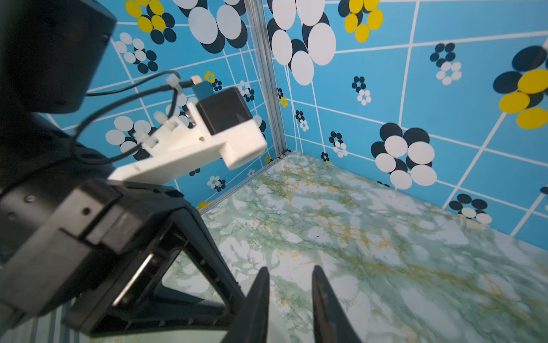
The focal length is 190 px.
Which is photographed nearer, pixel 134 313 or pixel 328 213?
pixel 134 313

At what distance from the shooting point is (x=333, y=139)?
610 millimetres

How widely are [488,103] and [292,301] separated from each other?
48.6cm

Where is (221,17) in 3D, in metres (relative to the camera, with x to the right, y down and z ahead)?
(-0.172, -0.381, 0.520)

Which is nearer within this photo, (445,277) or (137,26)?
(445,277)

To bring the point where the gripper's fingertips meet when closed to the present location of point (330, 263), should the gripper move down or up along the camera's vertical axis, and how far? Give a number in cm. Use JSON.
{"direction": "down", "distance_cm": 13.9}

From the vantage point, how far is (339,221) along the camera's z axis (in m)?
0.491

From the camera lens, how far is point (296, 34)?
1.732ft

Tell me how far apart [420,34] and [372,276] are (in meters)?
0.438

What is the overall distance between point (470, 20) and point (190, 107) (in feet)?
1.451

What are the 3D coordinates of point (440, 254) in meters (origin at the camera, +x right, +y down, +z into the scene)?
(0.318, 0.166, 0.391)

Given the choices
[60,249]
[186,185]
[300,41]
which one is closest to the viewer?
[60,249]

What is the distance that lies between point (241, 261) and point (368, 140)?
0.436 m

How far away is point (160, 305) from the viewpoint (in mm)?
116

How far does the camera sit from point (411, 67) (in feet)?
1.270

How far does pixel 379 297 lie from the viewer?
1.144 ft

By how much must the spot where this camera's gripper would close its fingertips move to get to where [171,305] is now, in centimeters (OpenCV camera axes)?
(-7.1, 2.9, 2.3)

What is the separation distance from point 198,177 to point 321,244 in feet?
1.356

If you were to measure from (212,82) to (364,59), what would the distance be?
0.407m

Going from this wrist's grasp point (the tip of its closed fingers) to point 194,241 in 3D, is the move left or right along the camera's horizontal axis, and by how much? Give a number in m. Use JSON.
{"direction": "left", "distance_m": 0.055}

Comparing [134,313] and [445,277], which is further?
[445,277]

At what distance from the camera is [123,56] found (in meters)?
0.415

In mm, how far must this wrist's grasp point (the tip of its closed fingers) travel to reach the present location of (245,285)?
362

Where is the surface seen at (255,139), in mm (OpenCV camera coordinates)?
(-20, -18, 132)

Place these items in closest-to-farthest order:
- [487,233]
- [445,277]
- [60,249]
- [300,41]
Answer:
[60,249] → [445,277] → [487,233] → [300,41]

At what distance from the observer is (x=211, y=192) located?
65.1 cm

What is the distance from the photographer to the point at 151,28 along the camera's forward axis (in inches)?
16.96
